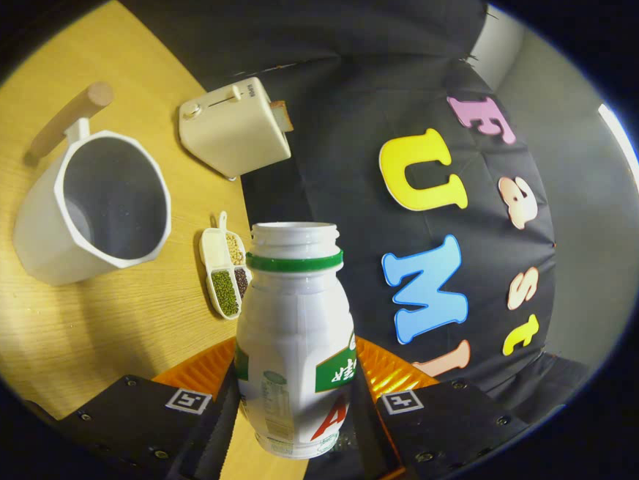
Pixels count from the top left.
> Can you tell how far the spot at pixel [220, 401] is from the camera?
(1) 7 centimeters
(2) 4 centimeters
(1) 7 centimeters
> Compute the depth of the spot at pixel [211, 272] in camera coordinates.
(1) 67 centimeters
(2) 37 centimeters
(2) 37 centimeters
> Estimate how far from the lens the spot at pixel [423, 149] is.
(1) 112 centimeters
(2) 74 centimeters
(2) 74 centimeters
